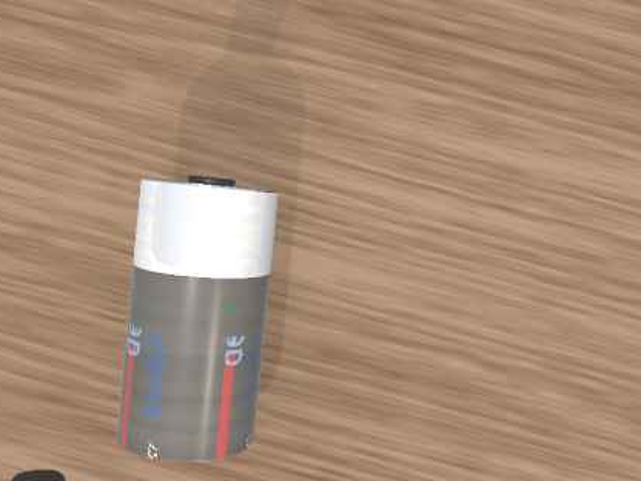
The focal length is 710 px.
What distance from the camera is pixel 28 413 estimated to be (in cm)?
16.3

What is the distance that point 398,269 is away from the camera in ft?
0.50

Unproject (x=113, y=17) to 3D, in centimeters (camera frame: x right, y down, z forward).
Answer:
(-4.4, -4.8, 15.4)

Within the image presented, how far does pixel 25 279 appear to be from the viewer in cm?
16.1

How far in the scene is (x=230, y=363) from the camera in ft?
0.44

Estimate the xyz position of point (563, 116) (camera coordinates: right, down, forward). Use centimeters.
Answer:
(5.1, -2.6, 14.5)

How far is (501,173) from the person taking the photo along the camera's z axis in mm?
147

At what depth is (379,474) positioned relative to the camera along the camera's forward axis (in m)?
0.15

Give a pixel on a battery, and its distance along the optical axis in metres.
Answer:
(196, 319), 0.130 metres

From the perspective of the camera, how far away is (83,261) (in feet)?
0.52

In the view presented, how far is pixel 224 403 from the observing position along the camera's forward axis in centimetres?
13.4
